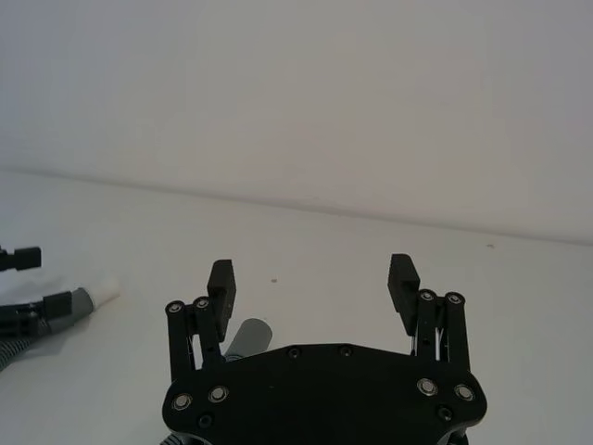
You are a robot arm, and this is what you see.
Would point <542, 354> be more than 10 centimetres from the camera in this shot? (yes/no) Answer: yes
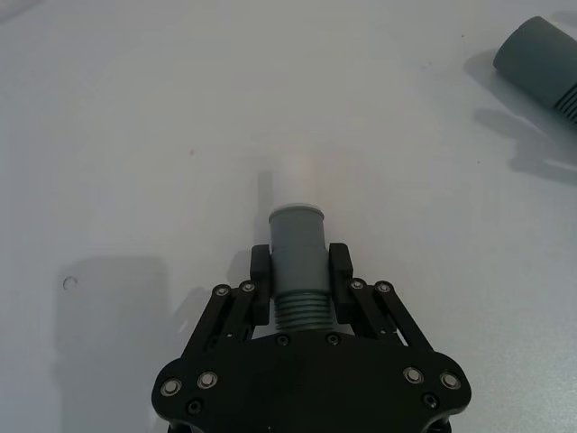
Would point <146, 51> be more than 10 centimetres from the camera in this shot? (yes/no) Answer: yes
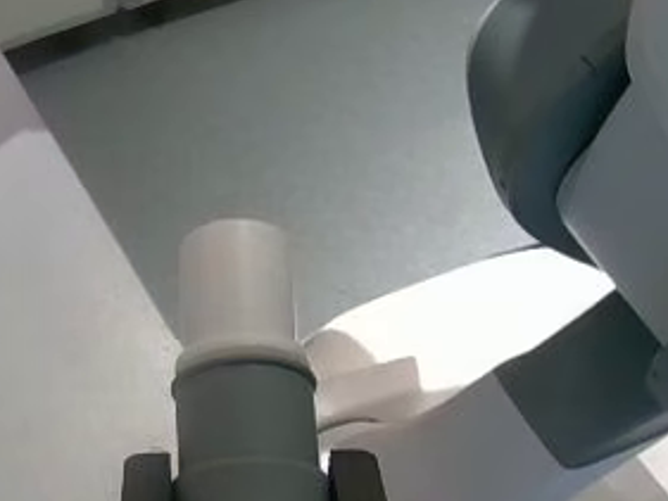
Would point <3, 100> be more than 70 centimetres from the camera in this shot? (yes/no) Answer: no
